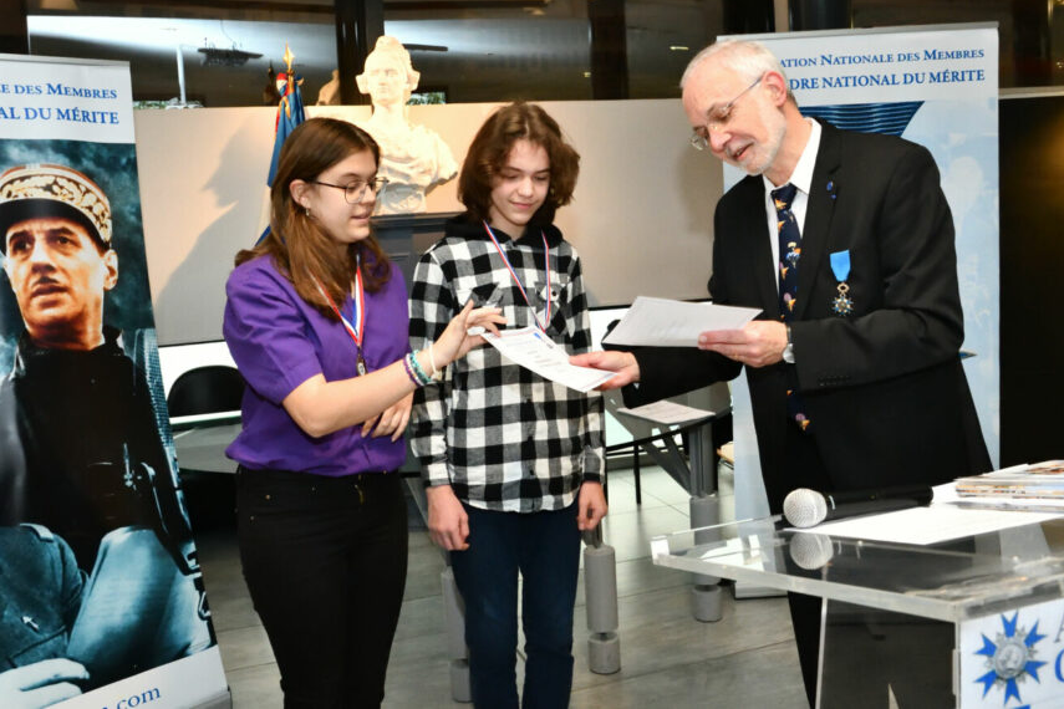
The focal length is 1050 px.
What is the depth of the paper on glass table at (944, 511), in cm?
153.1
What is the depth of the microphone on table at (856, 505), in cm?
164.0
